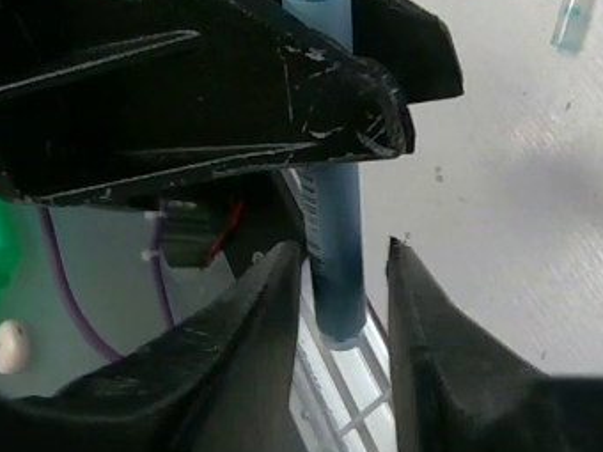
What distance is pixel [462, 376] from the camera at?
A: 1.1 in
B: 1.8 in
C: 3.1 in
C
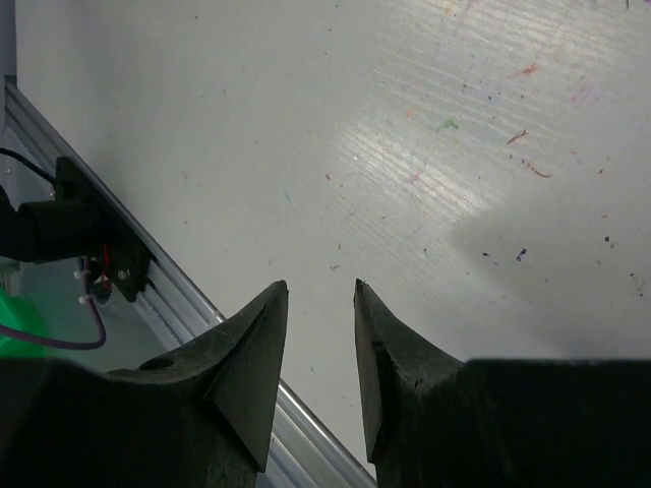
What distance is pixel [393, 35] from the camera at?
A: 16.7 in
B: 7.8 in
B
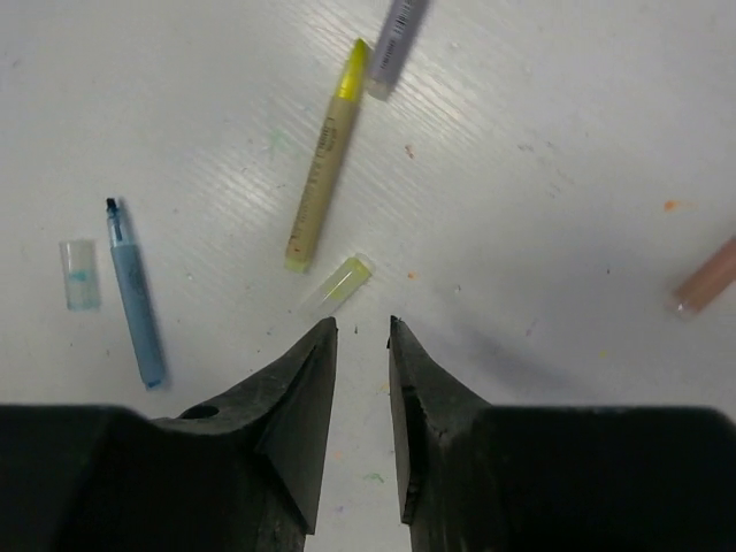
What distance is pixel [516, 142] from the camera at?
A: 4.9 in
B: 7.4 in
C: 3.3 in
B
